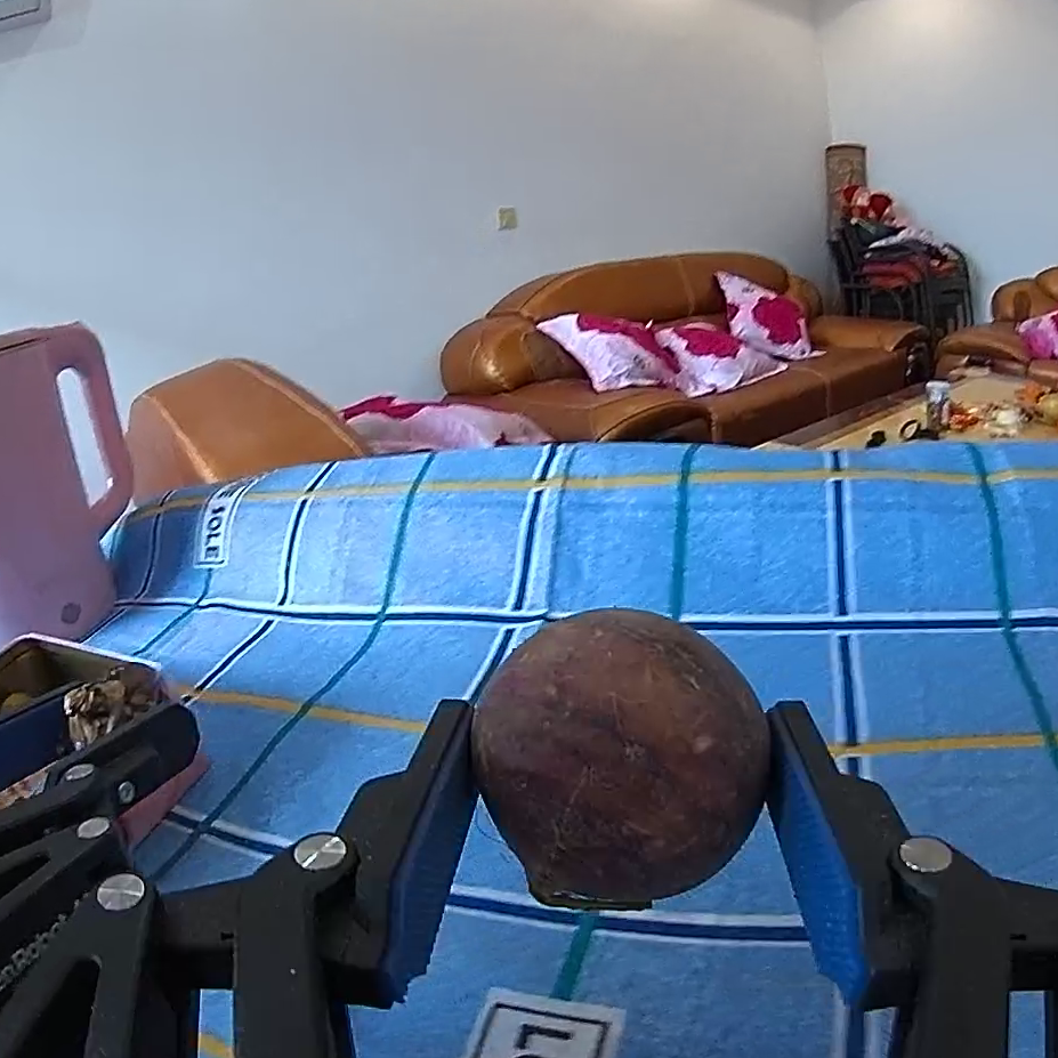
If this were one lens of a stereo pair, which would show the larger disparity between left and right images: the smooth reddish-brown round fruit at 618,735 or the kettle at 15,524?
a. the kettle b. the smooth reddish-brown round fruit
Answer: b. the smooth reddish-brown round fruit
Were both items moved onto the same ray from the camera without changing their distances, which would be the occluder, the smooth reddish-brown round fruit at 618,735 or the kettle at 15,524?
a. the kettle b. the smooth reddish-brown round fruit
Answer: b. the smooth reddish-brown round fruit
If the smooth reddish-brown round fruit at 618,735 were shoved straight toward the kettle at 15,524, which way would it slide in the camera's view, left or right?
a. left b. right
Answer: a. left
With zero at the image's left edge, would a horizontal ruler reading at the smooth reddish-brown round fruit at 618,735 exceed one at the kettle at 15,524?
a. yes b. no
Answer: a. yes
